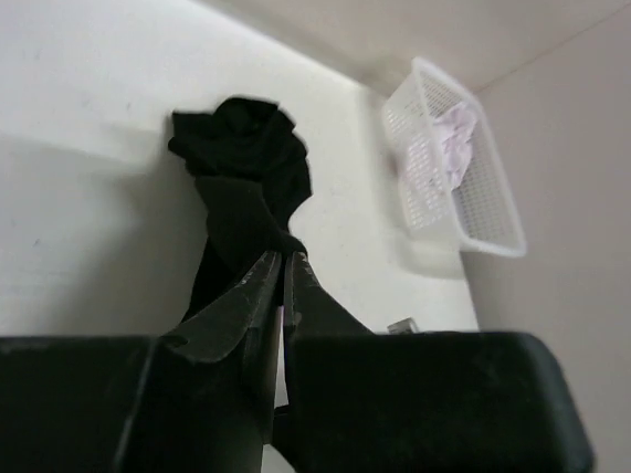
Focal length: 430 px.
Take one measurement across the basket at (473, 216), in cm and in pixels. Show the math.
Physical size ≈ 33.2 cm
Opposite edges: (415, 60), (471, 250)
Apparent size = √((471 - 415)² + (250 - 60)²) = 198 px
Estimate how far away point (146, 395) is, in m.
0.032
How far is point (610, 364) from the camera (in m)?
0.670
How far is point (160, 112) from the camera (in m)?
0.480
